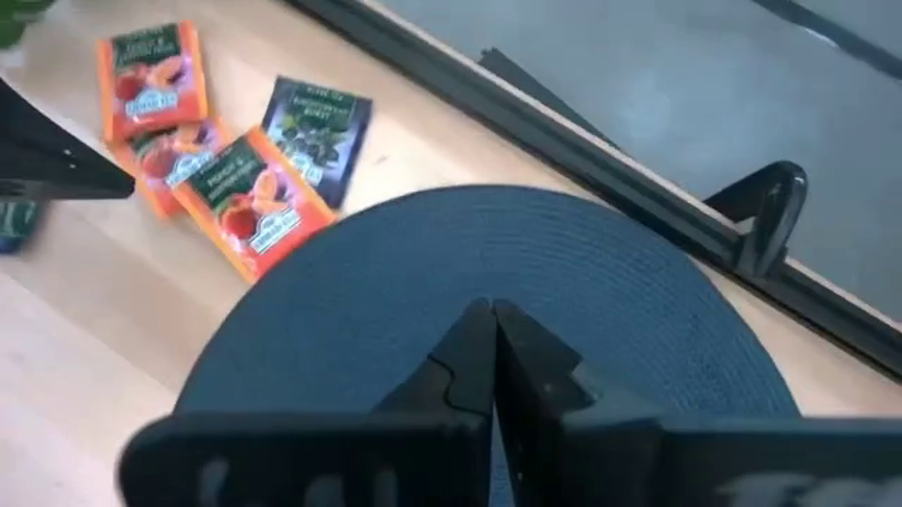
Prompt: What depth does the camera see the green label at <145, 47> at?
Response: Approximately 295 millimetres.

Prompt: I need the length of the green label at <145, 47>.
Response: Approximately 41 millimetres.

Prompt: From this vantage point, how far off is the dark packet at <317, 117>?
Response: Approximately 292 millimetres.

